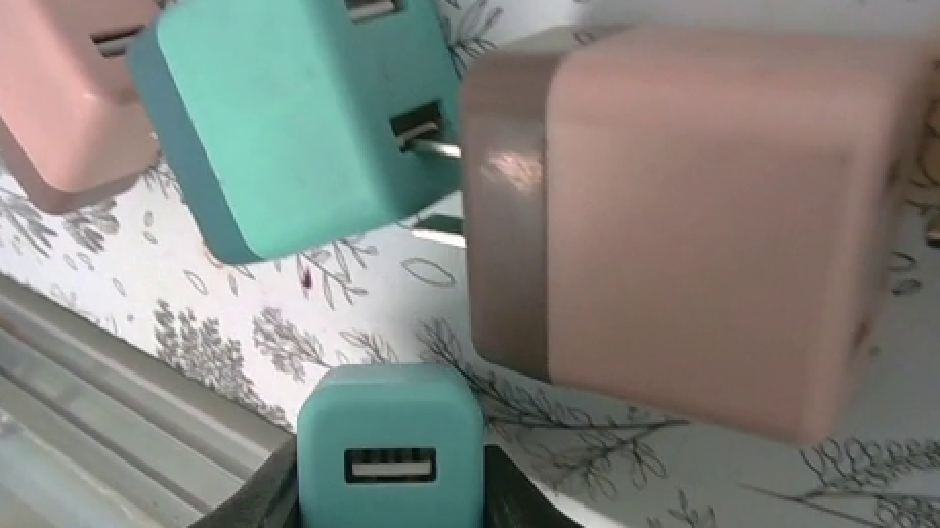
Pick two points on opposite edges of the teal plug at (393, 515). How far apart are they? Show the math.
Actual size ≈ 2.5 cm
Edge pixels: (302, 517), (482, 514)
Apparent size = √((482 − 302)² + (517 − 514)²) = 180 px
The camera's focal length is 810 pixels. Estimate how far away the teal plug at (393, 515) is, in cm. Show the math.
Distance from the camera = focal length × actual size ÷ apparent size = 810 × 2.5 ÷ 180 = 11.2 cm
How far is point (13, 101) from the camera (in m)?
0.158
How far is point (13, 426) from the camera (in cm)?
35.3
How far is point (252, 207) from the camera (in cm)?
12.3
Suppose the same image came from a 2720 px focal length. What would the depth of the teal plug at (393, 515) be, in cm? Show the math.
Distance from the camera = focal length × actual size ÷ apparent size = 2720 × 2.5 ÷ 180 = 37.8 cm
